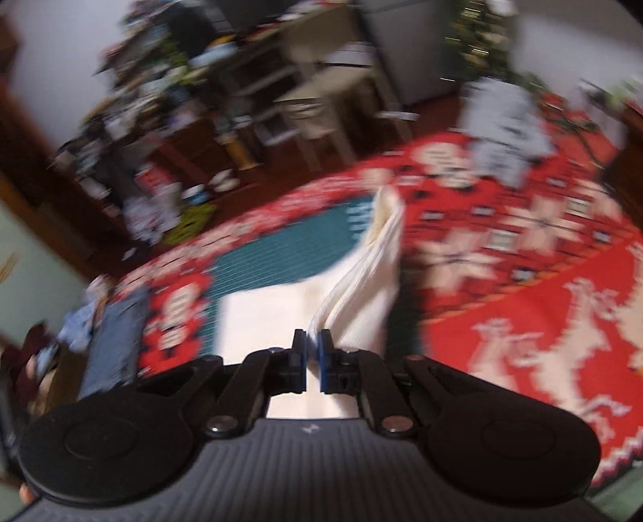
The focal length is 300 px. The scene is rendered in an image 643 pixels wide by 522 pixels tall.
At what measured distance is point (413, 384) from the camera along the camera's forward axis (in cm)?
7.5

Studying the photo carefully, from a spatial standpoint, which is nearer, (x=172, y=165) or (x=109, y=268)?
(x=172, y=165)

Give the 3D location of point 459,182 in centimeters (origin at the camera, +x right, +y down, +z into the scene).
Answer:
(20.6, -11.3, 36.3)

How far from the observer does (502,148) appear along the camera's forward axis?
1.046 feet

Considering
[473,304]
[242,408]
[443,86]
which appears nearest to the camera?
[242,408]

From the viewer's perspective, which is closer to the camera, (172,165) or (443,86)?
(443,86)

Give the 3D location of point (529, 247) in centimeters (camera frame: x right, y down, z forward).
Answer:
(24.0, -1.9, 26.2)

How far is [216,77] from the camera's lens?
1.514 meters

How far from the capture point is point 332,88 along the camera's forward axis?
1.016 m

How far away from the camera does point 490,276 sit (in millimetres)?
269

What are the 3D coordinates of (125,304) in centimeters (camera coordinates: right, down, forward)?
(-36.7, 8.0, 51.3)

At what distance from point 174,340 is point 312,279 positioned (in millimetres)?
250

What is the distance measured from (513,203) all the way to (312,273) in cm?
27.6

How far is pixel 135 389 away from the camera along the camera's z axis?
6.3 centimetres

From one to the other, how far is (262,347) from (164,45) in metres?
2.044

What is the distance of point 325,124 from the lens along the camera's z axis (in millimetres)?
1688

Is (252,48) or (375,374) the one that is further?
(252,48)

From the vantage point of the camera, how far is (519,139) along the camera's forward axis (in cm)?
30.6

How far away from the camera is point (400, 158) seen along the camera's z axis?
17.80 inches

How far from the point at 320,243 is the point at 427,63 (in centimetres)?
153.1

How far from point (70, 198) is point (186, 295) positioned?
8.146 ft

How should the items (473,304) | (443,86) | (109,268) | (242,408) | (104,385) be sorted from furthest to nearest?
(109,268)
(443,86)
(104,385)
(473,304)
(242,408)

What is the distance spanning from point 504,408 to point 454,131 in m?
0.506
